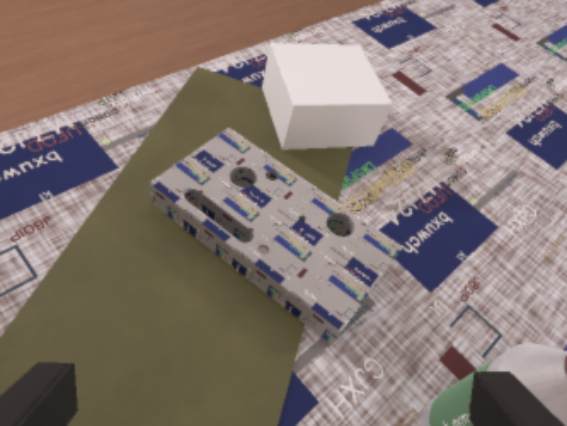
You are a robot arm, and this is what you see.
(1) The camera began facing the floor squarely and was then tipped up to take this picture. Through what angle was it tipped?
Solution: 39°
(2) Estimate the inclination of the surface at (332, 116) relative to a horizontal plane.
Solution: 90°
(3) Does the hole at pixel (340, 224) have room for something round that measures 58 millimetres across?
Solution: No
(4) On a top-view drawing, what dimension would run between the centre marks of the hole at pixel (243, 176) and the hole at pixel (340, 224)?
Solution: 100 millimetres
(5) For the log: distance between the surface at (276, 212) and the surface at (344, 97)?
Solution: 150 millimetres
